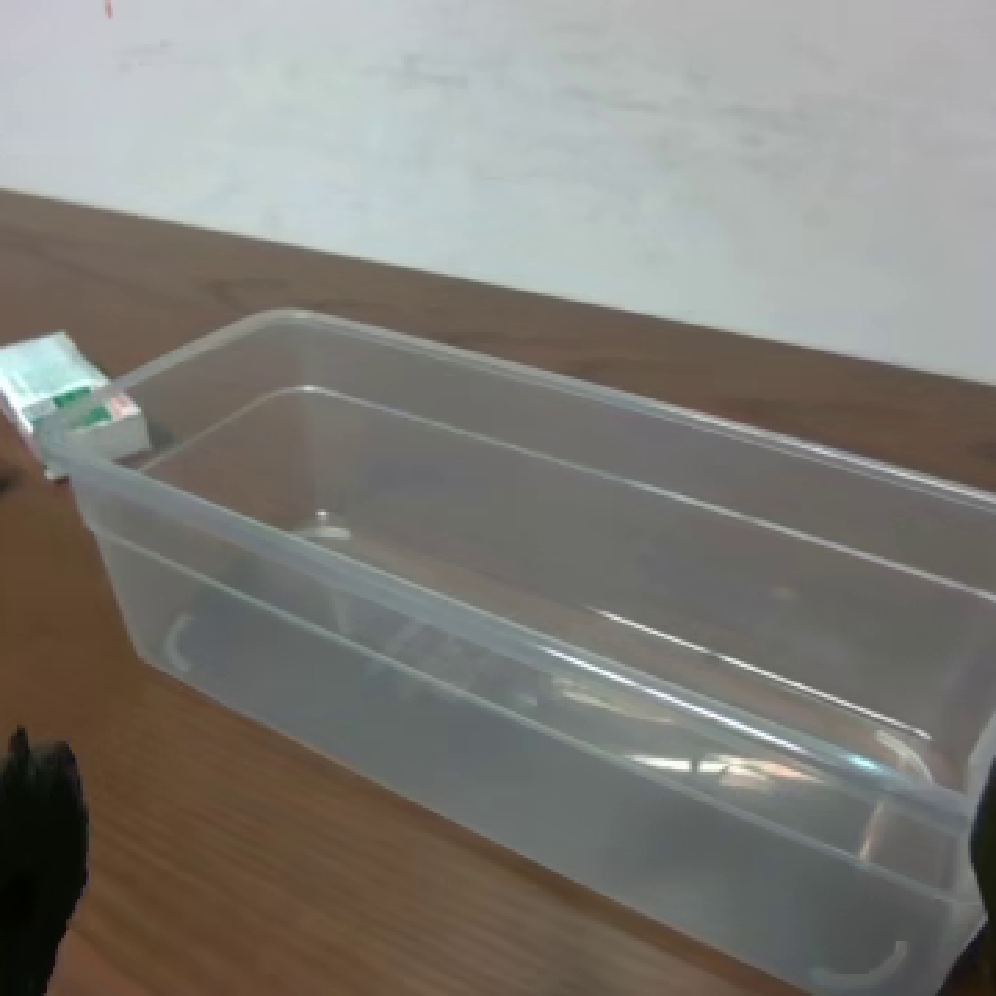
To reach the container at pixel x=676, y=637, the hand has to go right.
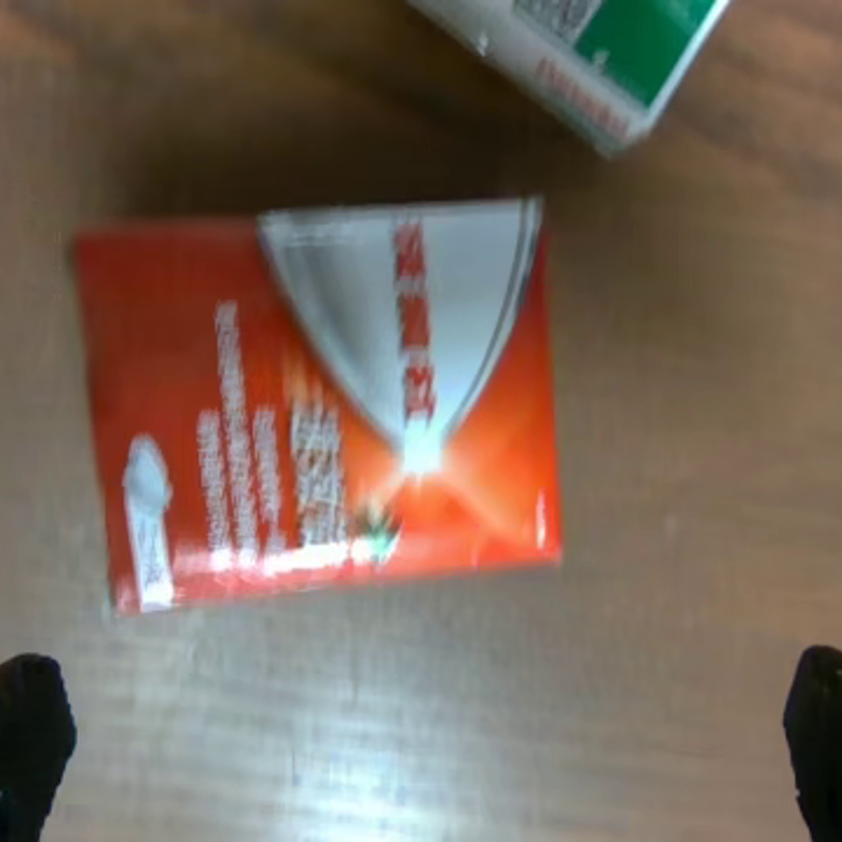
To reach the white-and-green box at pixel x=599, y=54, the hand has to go right.
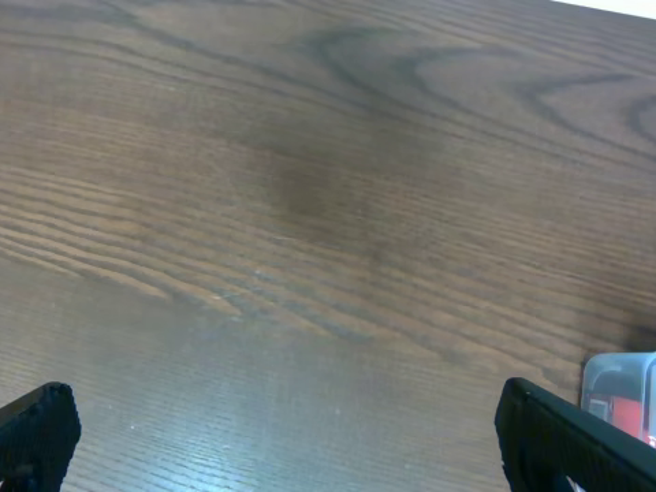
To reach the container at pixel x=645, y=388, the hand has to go right.
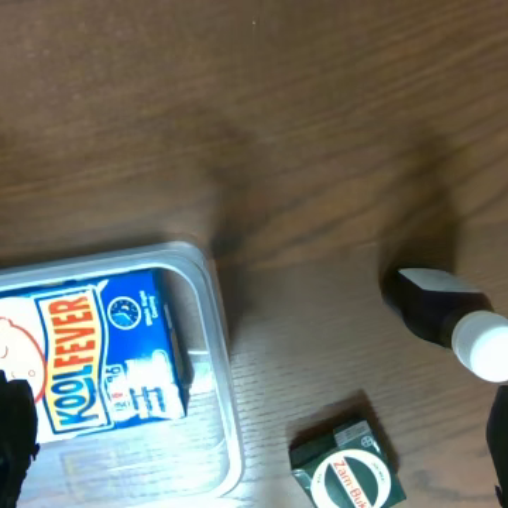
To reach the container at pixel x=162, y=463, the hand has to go left.
